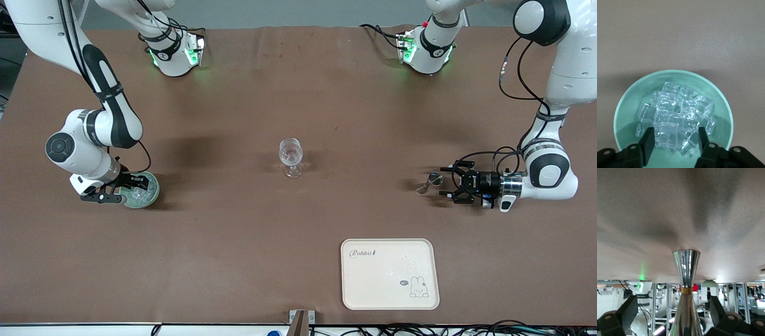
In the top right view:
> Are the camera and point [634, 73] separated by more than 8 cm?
yes
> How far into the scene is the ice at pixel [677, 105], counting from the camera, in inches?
About 7.2 in from the camera.
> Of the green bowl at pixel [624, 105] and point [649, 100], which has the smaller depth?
The green bowl at pixel [624, 105] is closer to the camera.
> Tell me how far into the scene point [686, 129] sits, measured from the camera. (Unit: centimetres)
18.5 cm from the camera.
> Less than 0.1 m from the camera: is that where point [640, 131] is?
no
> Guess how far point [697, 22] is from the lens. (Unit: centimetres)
That's 18.9 cm.
